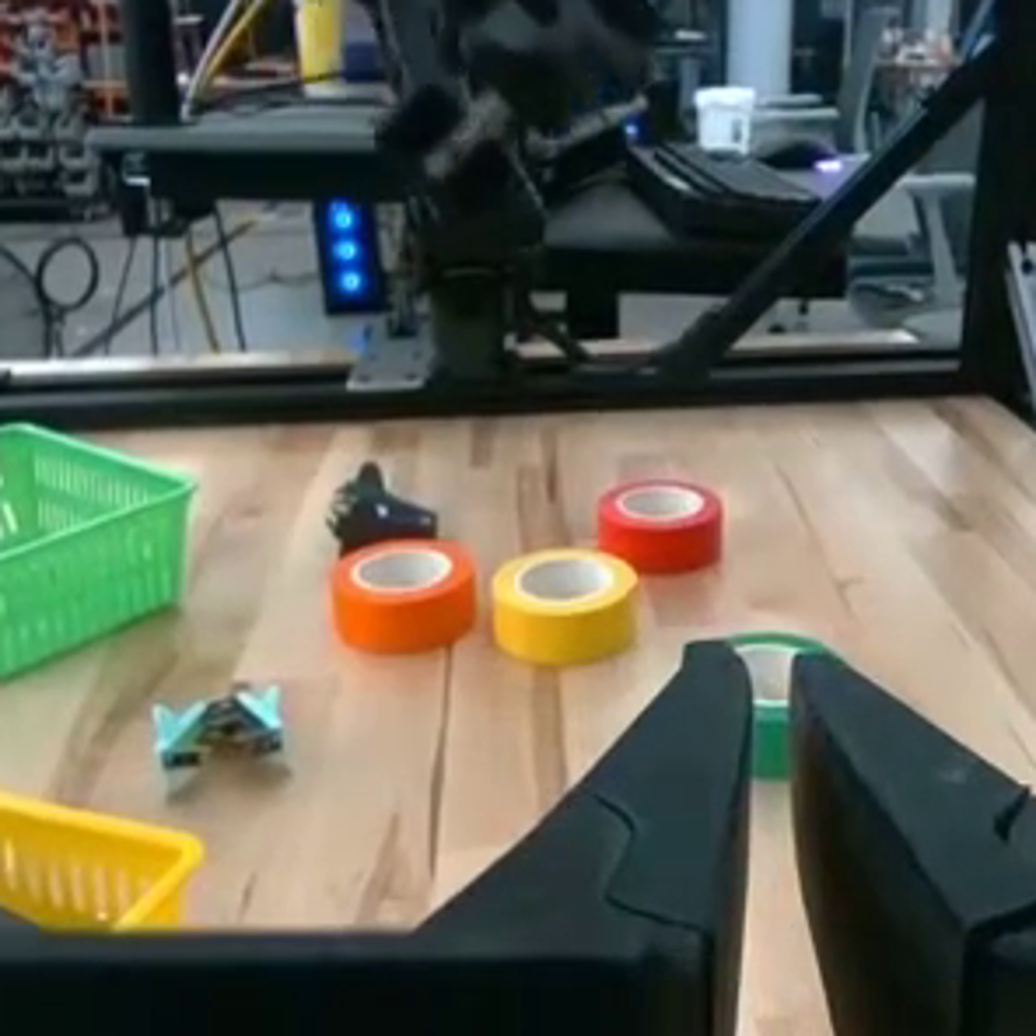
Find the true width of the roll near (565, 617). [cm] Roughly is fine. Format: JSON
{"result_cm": 6}
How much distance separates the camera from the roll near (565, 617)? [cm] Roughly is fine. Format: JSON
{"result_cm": 46}
